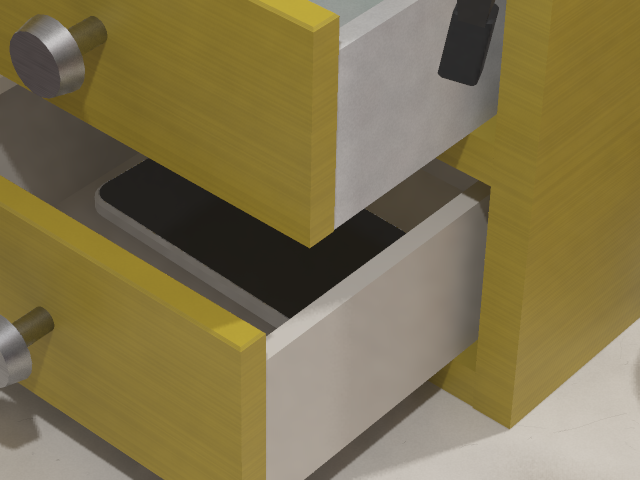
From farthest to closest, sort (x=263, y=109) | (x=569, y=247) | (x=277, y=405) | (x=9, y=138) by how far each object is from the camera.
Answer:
1. (x=9, y=138)
2. (x=569, y=247)
3. (x=277, y=405)
4. (x=263, y=109)

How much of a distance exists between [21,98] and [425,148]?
0.185 m

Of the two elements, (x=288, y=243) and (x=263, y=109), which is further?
(x=288, y=243)

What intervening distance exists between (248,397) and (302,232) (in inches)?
2.28

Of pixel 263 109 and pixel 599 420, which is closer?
pixel 263 109

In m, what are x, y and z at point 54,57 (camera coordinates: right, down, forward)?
(-0.085, -0.058, 0.680)

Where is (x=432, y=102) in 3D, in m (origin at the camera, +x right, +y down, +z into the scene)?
(0.037, -0.046, 0.709)

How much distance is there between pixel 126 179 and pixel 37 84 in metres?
0.179

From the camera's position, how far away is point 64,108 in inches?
29.15

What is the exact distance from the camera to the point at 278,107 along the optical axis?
660 millimetres

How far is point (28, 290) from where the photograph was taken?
29.53 inches

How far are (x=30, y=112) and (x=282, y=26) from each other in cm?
21.7

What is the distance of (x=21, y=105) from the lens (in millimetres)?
825

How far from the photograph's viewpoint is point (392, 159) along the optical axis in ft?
2.312

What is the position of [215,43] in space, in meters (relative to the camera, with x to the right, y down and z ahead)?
(-0.033, -0.061, 0.666)

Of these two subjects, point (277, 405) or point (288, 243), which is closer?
point (277, 405)

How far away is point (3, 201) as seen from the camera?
73.6 centimetres

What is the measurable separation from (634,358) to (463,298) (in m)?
0.086

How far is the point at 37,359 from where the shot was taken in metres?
0.769

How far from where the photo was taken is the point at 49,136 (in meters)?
0.847

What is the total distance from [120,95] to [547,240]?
161 millimetres

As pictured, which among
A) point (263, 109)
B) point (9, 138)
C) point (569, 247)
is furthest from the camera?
point (9, 138)

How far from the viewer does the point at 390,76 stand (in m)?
0.681
